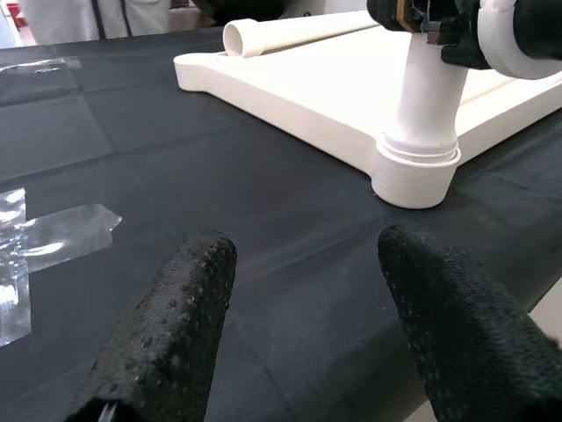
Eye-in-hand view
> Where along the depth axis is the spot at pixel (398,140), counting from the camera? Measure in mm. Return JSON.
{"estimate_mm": 245}
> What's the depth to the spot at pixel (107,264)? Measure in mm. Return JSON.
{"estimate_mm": 199}
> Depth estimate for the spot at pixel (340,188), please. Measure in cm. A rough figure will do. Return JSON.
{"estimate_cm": 27}
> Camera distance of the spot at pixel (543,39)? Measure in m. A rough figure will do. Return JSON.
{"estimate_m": 0.15}
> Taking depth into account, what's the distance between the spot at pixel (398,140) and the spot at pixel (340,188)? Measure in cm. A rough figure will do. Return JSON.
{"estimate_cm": 6}
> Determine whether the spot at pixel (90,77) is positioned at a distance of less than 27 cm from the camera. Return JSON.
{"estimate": false}
